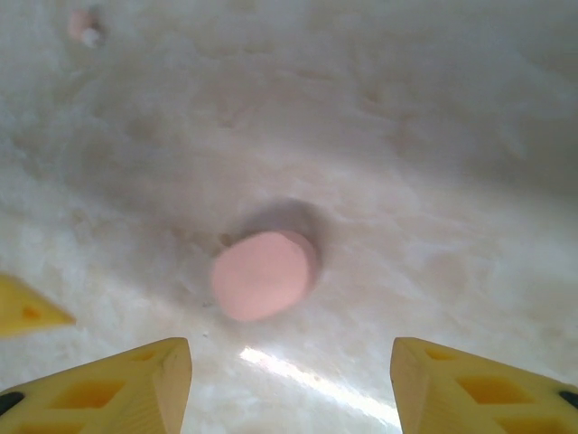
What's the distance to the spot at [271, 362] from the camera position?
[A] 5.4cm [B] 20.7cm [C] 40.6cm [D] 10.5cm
[B] 20.7cm
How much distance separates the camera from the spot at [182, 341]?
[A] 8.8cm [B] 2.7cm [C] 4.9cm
[A] 8.8cm
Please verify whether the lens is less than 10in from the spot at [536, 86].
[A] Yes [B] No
[A] Yes
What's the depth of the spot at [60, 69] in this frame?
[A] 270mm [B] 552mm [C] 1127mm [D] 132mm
[A] 270mm
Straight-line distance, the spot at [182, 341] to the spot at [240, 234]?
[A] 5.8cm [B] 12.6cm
[B] 12.6cm
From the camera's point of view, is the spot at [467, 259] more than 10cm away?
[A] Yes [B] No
[A] Yes
